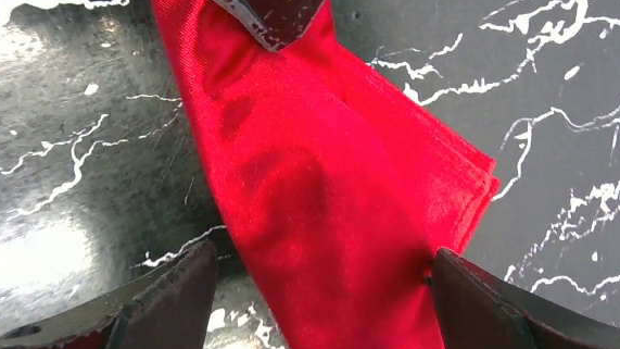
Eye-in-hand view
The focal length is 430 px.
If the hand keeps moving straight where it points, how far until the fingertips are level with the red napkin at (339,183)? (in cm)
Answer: About 1.5 cm along the axis.
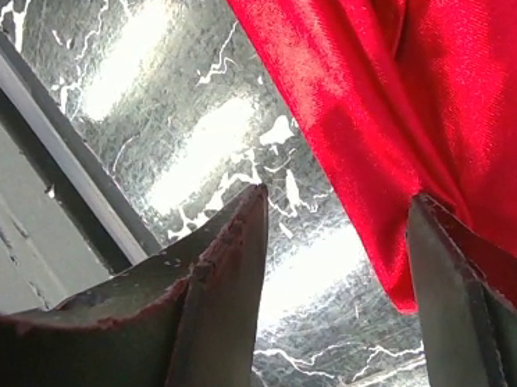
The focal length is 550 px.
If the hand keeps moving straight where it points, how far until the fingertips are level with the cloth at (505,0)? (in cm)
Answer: About 2.3 cm along the axis.
